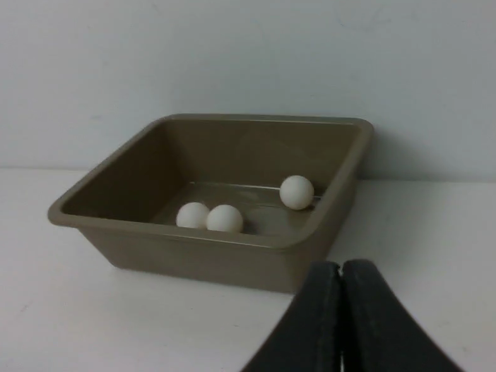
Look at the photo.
A tight bounding box around the plain ball at (188, 211) must grow to also include the table tennis ball at (298, 187). Which side edge has to be pushed outward, the right or left one?
A) right
B) left
-> A
If this photo were printed on thin paper and held up to a light, would the plain ball at (188, 211) look to the right or left of the table tennis ball at (298, 187) when seen from the back?
A) right
B) left
-> A
